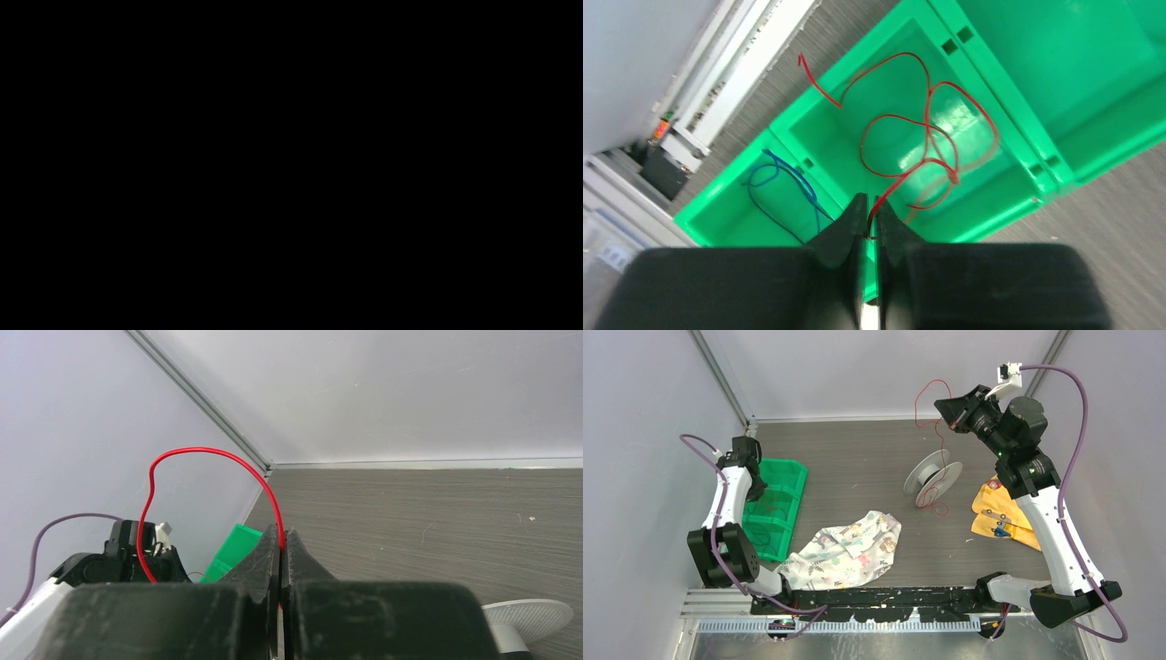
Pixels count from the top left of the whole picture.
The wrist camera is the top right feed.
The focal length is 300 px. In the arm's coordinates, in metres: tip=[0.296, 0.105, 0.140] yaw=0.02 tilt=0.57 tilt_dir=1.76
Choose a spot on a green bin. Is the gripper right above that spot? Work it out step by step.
Green bin: pixel (1009, 137)
Going straight down, the gripper lands at: (886, 144)
Error right in the image ~ 0.078 m
Error up in the image ~ 0.025 m
Image right, in the arm's axes = (cos(yaw), sin(yaw)) = (cos(0.02), sin(0.02)) = (1.000, 0.020)
Image up, in the arm's axes = (-sin(yaw), cos(yaw)) = (-0.020, 1.000)
Move = error right * image right + error up * image up = 0.078 * (1.000, 0.020) + 0.025 * (-0.020, 1.000) = (0.077, 0.027) m
Target = tip + move = (0.296, 0.105) + (0.077, 0.027) = (0.373, 0.132) m
Distance to move = sqrt(0.077**2 + 0.027**2) = 0.082 m
Lined up (within 0.02 m)? 0.082 >= 0.02, so no
